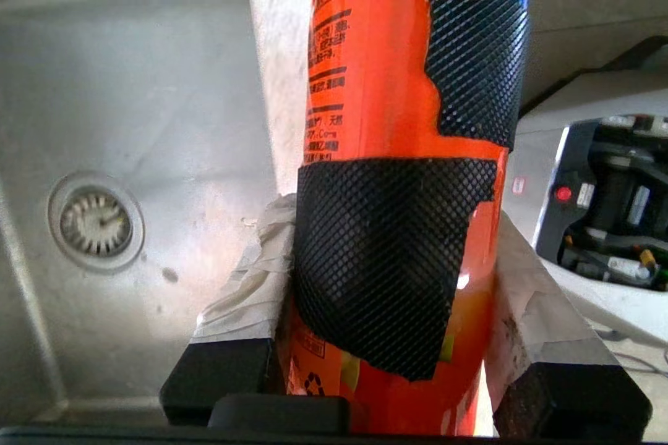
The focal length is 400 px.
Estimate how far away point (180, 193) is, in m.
0.444
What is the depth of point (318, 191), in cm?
10.3
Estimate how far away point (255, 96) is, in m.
0.421
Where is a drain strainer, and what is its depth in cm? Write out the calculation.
Pixel: (95, 221)
Opposite edges: (58, 184), (132, 258)
Size in the image = sqrt((132 - 58)**2 + (258 - 184)**2) = 105 px
Real size ~ 11.4 cm
Distance = focal length * real size / size in the image = 400 * 11.4 / 105 = 43.4 cm
